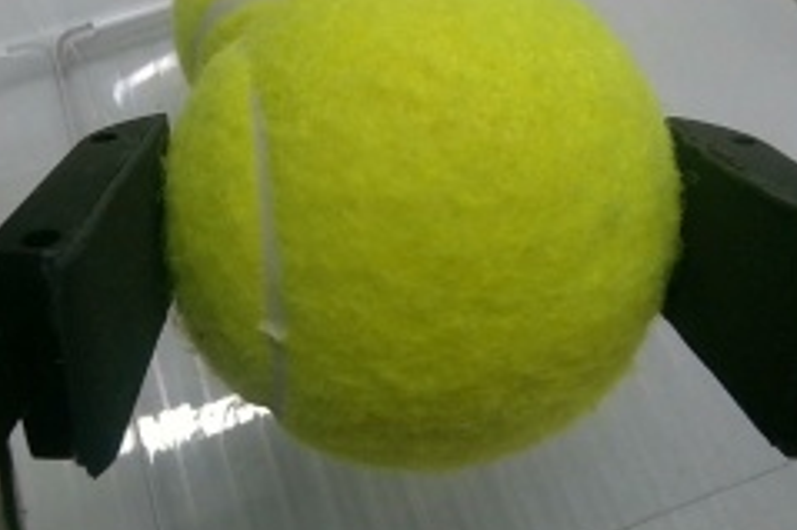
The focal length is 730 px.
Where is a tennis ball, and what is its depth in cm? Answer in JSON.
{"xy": [421, 191], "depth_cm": 7.9}
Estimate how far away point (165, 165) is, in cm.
10.0
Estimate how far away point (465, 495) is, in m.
0.162
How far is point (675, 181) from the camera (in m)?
0.096
